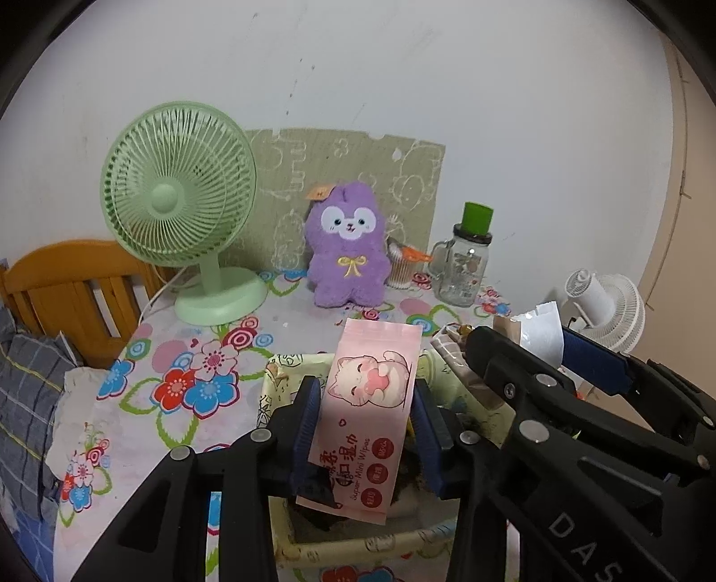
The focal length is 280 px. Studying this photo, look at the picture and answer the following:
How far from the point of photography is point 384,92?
0.378 metres

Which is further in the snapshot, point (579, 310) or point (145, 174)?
point (579, 310)

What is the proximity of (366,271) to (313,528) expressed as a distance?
359mm

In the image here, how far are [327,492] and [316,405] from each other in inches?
1.52

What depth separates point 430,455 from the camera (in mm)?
75

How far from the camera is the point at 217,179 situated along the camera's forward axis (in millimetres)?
250

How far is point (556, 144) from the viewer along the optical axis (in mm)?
448

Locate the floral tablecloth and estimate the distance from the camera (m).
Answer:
(187,358), 0.320 m

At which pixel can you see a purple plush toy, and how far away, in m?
(348,251), 0.423 m

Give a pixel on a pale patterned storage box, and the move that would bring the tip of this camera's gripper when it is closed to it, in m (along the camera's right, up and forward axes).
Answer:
(358, 546), offset (-0.001, -0.084, -0.029)

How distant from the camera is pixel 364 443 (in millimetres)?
102

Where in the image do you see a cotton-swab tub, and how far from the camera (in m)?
(400,269), 0.500 m

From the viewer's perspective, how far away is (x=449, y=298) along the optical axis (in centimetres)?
48.5

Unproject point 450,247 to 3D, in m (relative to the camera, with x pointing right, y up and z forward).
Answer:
(0.156, 0.113, 0.453)

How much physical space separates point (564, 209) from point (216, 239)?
0.789m

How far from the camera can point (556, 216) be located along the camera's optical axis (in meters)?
0.562

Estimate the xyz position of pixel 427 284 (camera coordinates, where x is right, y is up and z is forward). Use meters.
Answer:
(0.136, 0.057, 0.549)

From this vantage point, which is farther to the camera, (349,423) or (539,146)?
(539,146)

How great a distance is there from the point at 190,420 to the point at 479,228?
0.495 m

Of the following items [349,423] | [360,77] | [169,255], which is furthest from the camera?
[360,77]

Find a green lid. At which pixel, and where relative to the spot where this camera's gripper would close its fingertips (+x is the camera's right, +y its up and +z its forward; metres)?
(477, 219), offset (0.194, 0.190, 0.279)

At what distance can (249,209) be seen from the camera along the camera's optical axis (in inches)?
11.96

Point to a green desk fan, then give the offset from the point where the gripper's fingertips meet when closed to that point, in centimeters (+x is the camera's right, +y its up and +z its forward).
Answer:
(178, 202), offset (-20.2, 15.7, 10.8)
